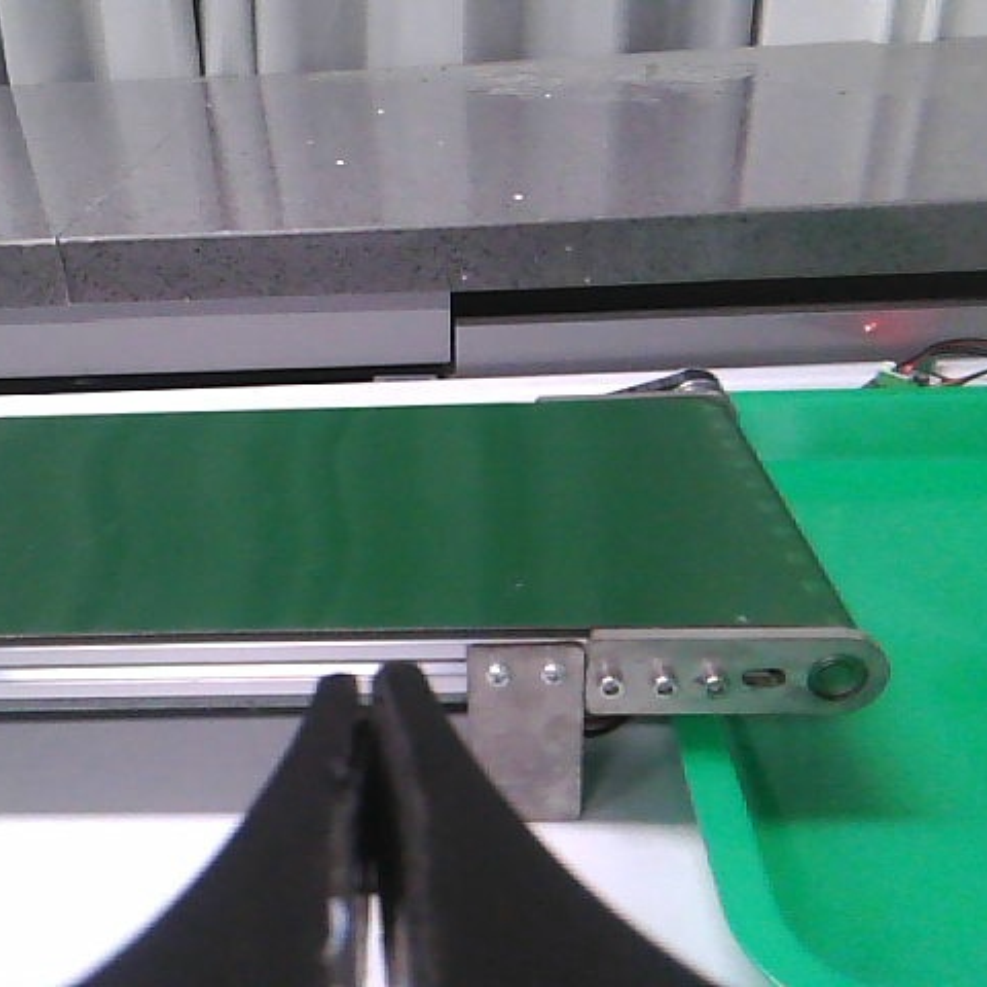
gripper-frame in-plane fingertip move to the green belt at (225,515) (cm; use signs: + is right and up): [-5, -7]
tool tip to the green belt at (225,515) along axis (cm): 23
